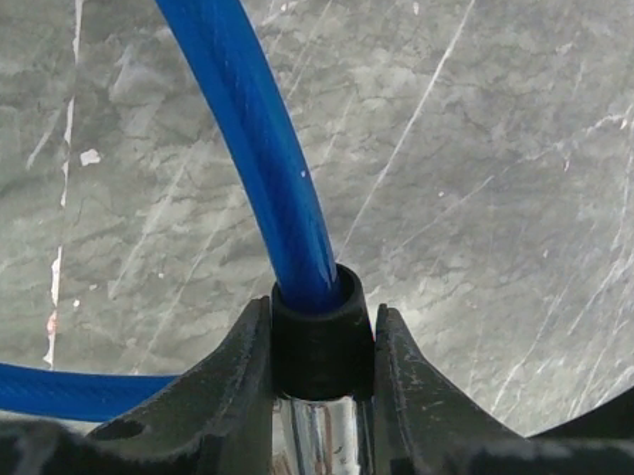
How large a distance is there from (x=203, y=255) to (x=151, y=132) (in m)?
0.06

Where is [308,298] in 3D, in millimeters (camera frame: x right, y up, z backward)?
(-1, -12, -118)

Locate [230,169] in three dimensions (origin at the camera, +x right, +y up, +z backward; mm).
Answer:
(-39, 31, -281)

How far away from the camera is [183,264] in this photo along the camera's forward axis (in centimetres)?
28.1

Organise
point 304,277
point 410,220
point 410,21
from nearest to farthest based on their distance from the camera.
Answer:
point 304,277 → point 410,21 → point 410,220

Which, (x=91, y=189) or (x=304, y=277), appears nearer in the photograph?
(x=304, y=277)

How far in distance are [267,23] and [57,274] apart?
0.14 metres

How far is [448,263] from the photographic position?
1.274 ft

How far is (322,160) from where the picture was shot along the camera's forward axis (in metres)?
0.31

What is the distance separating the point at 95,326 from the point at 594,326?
43.6 centimetres

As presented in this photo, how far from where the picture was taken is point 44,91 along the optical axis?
0.23 m

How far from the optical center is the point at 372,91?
0.31 metres

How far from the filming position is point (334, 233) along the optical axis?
32.6 cm

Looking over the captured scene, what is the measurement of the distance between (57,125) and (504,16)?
0.833ft

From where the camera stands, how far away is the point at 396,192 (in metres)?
0.34

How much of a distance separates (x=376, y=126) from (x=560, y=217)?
0.20m

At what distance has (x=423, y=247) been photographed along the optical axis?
0.37 m

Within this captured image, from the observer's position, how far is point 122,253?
10.39 inches

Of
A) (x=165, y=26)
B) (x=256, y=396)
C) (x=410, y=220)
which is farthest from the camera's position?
(x=410, y=220)

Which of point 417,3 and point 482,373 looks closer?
point 417,3

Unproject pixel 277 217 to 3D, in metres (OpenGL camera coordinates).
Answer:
(-0.007, 0.004, -0.110)

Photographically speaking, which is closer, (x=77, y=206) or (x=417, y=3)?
(x=77, y=206)

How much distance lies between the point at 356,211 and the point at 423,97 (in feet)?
0.24
